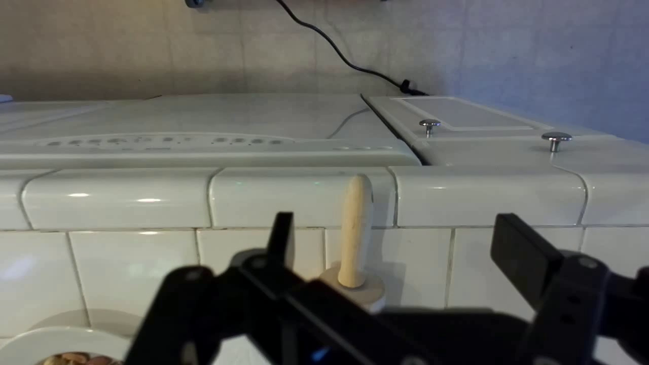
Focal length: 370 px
### Whats the length of the handle seen at (357, 206)
Answer in mm. Reply in plain English.
My estimate is 91 mm.

### Measured side to side, is the handle seen at (357, 206) larger than 10 mm? Reply YES or NO.
YES.

### what is distance of the rolling pin to the camera
Answer in mm. Reply in plain English.
The rolling pin sits about 296 mm away.

